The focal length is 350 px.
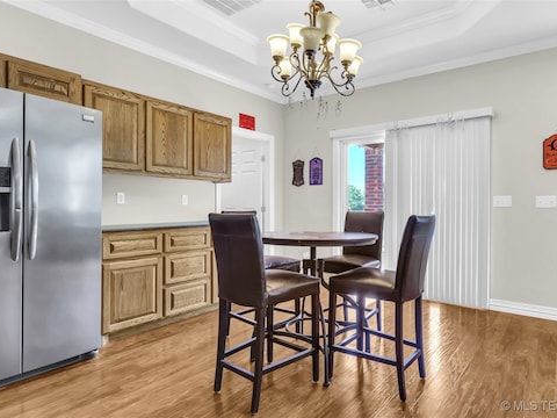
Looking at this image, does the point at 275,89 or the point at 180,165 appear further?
the point at 275,89

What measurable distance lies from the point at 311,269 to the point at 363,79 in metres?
2.87

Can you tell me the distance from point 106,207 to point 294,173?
8.72 feet

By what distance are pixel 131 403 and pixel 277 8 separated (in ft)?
11.0

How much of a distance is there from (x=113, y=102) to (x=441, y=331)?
345 cm

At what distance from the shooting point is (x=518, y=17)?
2.86m

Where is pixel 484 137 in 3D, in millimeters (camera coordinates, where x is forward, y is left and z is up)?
(3562, -2184, 756)

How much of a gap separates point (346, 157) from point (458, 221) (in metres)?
1.74

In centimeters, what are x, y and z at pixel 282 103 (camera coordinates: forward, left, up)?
(536, -8, 159)

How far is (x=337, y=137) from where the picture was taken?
4768 mm

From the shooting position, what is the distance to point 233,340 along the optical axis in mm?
2890

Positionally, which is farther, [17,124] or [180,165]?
[180,165]

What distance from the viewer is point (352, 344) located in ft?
9.03

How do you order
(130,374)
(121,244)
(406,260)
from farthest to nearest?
(121,244)
(130,374)
(406,260)

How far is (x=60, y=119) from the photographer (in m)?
2.49

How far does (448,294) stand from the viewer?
12.5 feet

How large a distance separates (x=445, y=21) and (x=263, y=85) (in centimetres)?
234

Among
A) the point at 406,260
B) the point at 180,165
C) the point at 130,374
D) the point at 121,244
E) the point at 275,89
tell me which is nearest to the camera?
the point at 406,260

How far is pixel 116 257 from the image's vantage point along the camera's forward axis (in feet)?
9.60

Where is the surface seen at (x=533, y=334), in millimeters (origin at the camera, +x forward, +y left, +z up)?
(2834, -2173, -1073)

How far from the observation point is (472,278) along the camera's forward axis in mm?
3638

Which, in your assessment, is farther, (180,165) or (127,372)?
(180,165)

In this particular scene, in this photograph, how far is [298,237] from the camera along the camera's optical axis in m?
2.30
